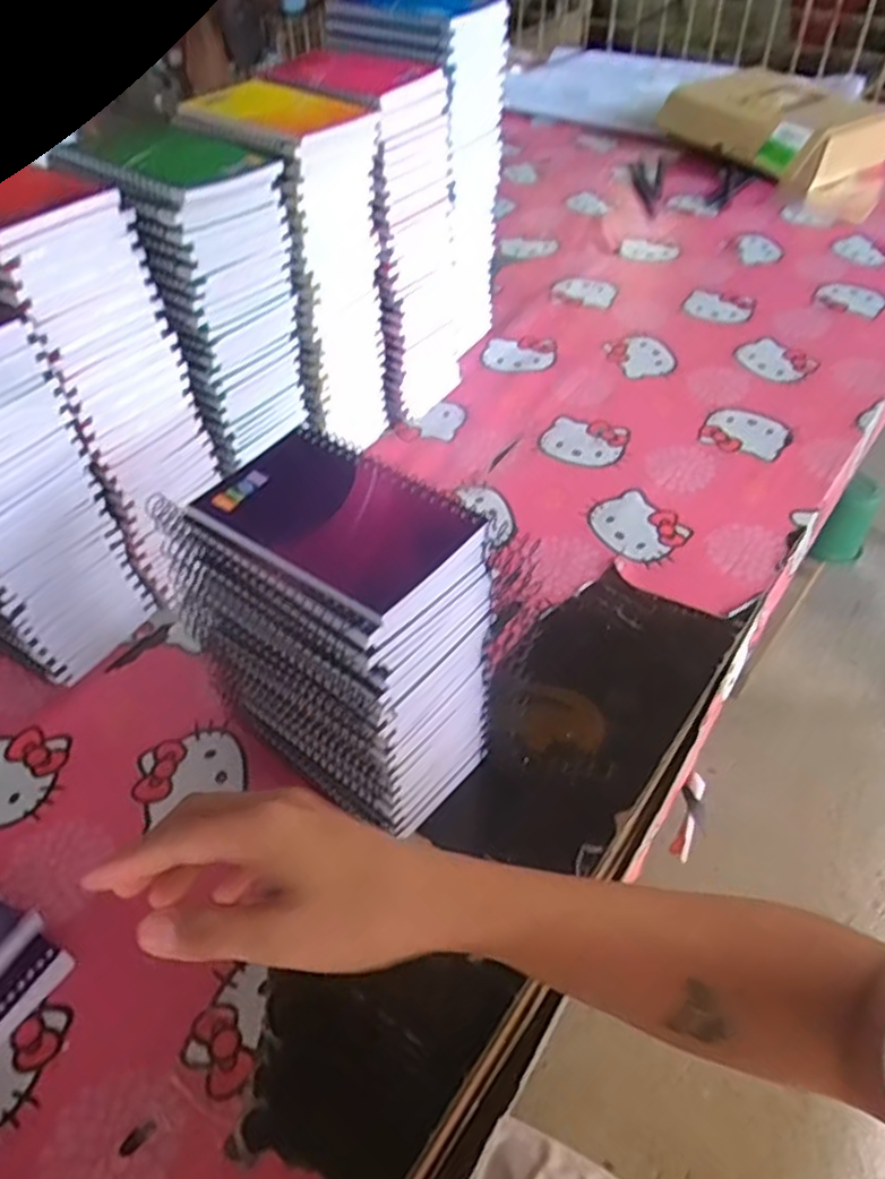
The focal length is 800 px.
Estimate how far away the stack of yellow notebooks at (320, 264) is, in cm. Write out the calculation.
Edges: (230, 85), (382, 434)
Actual span ≈ 31.8 cm
Span in the image = √((382 - 230)² + (434 - 85)²) = 381 px
Distance = focal length · actual span / span in the image = 800 · 31.8 / 381 = 66.8 cm
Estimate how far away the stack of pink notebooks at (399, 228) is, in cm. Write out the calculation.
Edges: (316, 50), (444, 397)
Actual span ≈ 33.4 cm
Span in the image = √((444 - 316)² + (397 - 50)²) = 370 px
Distance = focal length · actual span / span in the image = 800 · 33.4 / 370 = 72.2 cm
